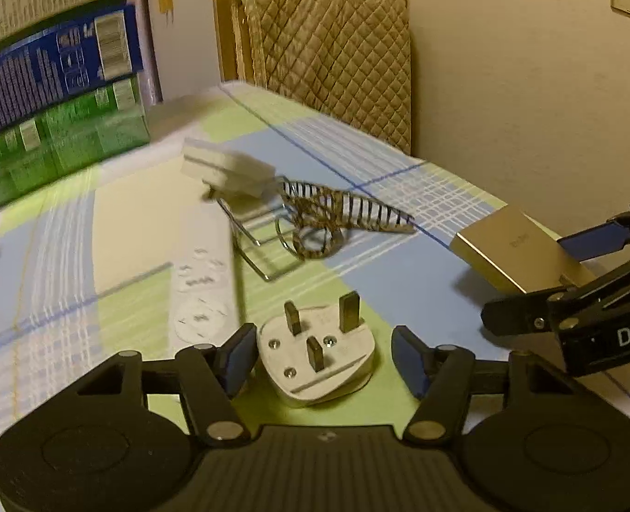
<question>Which of the point at (300,361) and the point at (106,426) is at the greater distance from the camera?</question>
<answer>the point at (300,361)</answer>
<question>Which of the point at (353,361) and the point at (547,164) is at the greater distance from the camera?</question>
<answer>the point at (547,164)</answer>
<question>Which of the point at (359,105) and the point at (195,160) is at the greater distance from the camera?</question>
<answer>the point at (359,105)</answer>
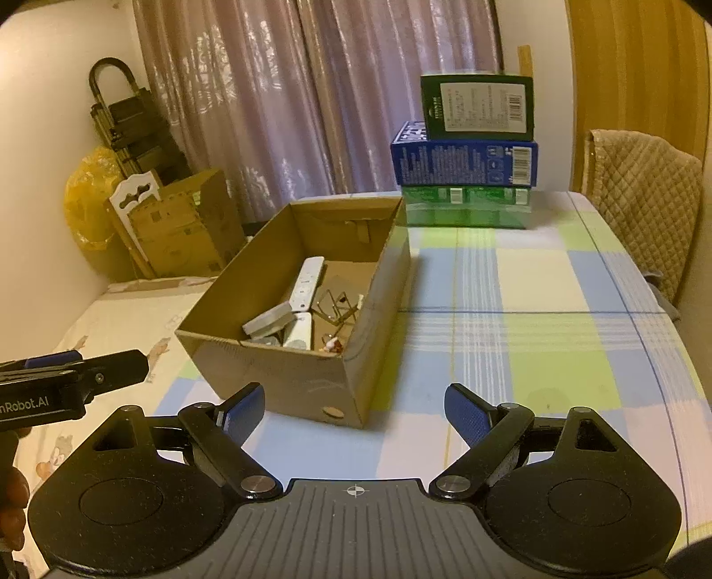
<question>Which of the point at (485,392) and the point at (169,248) is at the greater distance from the camera?</question>
<answer>the point at (169,248)</answer>
<question>Which of the point at (285,330) and the point at (305,154) is at the greater distance from the camera?</question>
<answer>the point at (305,154)</answer>
<question>Which of the point at (477,340) and the point at (98,307) is at the greater distance from the camera?</question>
<answer>the point at (98,307)</answer>
